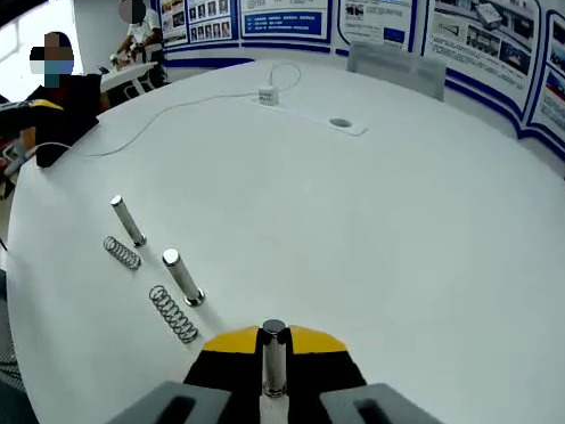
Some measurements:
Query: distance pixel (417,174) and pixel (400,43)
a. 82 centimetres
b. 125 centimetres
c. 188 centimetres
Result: c. 188 centimetres
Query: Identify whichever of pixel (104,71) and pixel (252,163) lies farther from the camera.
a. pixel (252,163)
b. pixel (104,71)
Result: b. pixel (104,71)
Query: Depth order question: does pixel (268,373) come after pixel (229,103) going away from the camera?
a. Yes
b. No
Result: b. No
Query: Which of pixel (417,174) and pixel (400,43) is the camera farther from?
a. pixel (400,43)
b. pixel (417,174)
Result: a. pixel (400,43)
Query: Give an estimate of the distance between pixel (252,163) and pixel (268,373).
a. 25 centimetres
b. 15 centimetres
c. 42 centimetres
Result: a. 25 centimetres
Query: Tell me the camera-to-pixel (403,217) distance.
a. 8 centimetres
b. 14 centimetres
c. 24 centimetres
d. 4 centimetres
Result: c. 24 centimetres
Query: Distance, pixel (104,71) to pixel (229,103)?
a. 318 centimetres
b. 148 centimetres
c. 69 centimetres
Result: a. 318 centimetres
